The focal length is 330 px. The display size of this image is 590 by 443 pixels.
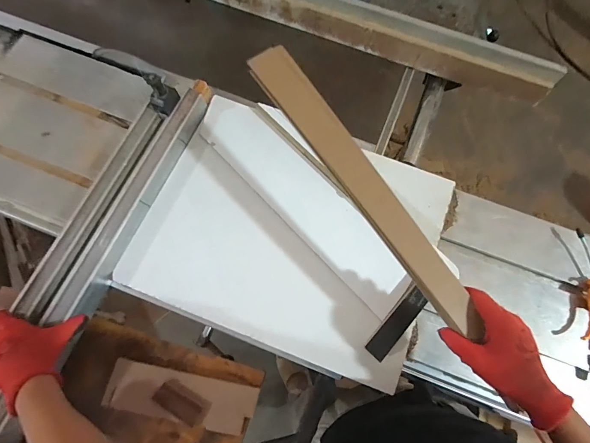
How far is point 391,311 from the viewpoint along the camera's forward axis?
557 mm

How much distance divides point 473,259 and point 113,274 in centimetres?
67.1

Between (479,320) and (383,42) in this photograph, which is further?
(383,42)

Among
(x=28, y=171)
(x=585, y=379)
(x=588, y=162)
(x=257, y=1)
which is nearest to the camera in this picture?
(x=585, y=379)

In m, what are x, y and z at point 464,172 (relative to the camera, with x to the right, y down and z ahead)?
(0.909, -0.255, 1.713)

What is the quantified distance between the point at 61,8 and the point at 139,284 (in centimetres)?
70.6

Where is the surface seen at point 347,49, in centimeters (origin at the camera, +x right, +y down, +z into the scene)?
(13.6, -42.3, 84.1)

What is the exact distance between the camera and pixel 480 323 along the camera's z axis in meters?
0.392

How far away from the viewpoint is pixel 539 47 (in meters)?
1.849

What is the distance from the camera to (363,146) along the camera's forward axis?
0.710 m

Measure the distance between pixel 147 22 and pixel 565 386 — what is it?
1.162 metres

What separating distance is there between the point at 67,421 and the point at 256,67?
0.494 m

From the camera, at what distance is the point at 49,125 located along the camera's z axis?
730 mm

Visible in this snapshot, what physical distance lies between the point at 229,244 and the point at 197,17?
578mm

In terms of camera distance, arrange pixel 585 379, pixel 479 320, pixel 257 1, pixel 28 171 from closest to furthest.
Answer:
pixel 479 320 → pixel 585 379 → pixel 28 171 → pixel 257 1

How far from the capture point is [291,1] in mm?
776

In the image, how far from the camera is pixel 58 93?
0.759 meters

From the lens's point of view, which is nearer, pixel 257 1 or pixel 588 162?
pixel 257 1

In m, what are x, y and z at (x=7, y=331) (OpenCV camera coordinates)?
(-0.396, 0.155, 0.485)

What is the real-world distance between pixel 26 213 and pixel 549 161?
1823 millimetres

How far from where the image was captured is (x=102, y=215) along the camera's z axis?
60.7cm

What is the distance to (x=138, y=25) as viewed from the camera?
0.834m

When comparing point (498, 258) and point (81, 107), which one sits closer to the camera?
point (498, 258)
